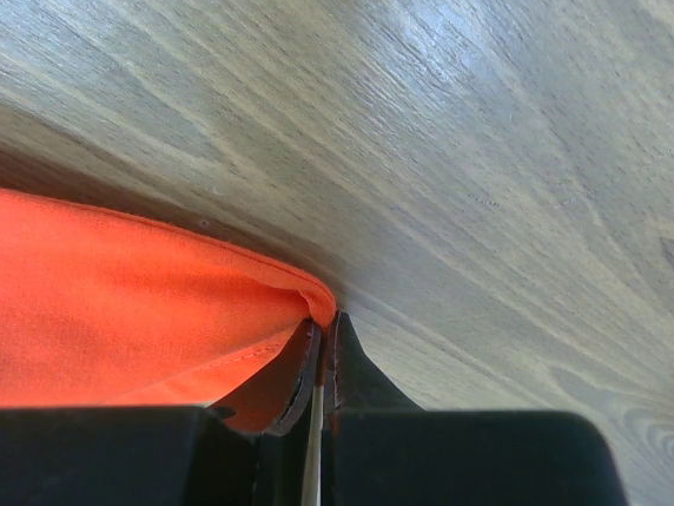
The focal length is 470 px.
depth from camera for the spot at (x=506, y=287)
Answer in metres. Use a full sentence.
The spot at (x=506, y=287) sits 0.151 m from the camera.
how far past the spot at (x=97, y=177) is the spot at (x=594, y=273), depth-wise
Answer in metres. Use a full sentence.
The extra depth of the spot at (x=594, y=273) over the spot at (x=97, y=177) is 0.032 m.
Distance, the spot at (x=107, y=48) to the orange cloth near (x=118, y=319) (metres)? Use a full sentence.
From the spot at (x=107, y=48) to the orange cloth near (x=118, y=319) it is 0.074 m.
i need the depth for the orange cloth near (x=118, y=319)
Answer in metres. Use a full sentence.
The z-distance from the camera to the orange cloth near (x=118, y=319) is 0.137 m.
